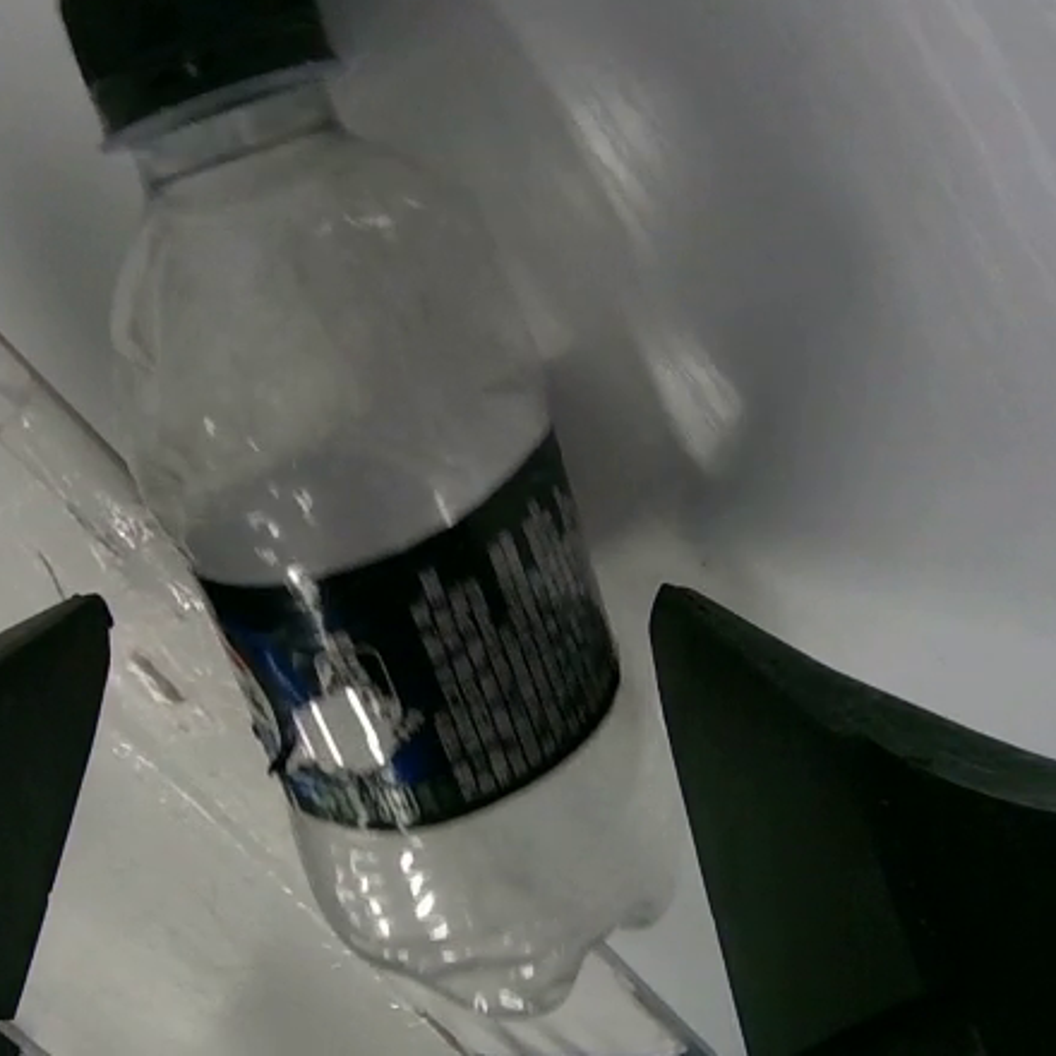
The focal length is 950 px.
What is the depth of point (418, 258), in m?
0.122
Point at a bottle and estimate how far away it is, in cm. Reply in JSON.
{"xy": [346, 457], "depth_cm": 11.2}
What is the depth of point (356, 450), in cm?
11.2
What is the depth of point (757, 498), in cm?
14.7
